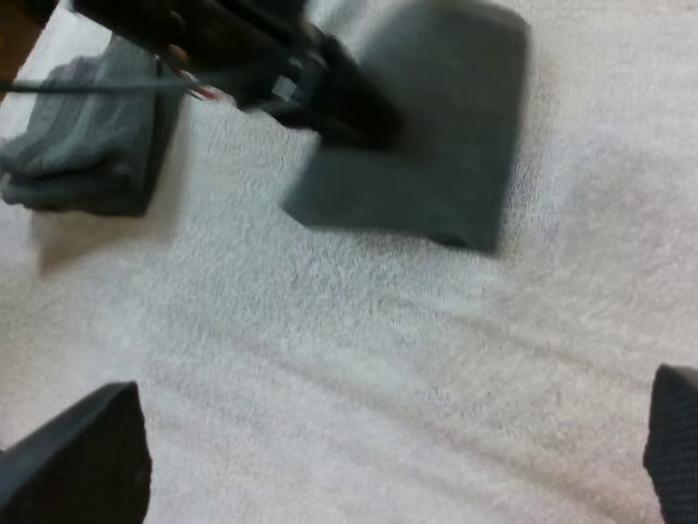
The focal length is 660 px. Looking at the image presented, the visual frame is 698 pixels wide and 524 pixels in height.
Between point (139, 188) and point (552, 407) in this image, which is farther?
point (139, 188)

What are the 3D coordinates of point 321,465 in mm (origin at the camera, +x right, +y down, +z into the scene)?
(-23, 126, 433)

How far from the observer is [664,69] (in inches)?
17.37

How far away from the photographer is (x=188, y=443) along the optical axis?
474mm

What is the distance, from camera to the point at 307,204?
19.85 inches

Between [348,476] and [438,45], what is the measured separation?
0.309 m

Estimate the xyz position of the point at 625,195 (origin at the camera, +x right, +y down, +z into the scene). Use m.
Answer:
(0.169, -0.048, 0.422)

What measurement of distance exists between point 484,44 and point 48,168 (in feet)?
1.137

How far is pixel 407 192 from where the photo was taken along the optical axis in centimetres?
46.7

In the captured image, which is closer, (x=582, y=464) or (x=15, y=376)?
(x=582, y=464)

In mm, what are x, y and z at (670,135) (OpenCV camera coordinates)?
(198, -86, 425)

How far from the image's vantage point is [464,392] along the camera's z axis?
1.363 ft

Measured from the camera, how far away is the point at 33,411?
537 millimetres

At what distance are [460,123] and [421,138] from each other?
29 millimetres

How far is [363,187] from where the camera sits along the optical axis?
0.480 m

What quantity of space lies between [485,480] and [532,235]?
0.518ft

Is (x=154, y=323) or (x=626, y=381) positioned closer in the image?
(x=626, y=381)

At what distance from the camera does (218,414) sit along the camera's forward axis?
47.4cm

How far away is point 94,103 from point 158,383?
234 mm

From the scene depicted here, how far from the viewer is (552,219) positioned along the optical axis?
43.4cm

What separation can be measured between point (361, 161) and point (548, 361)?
19.2cm
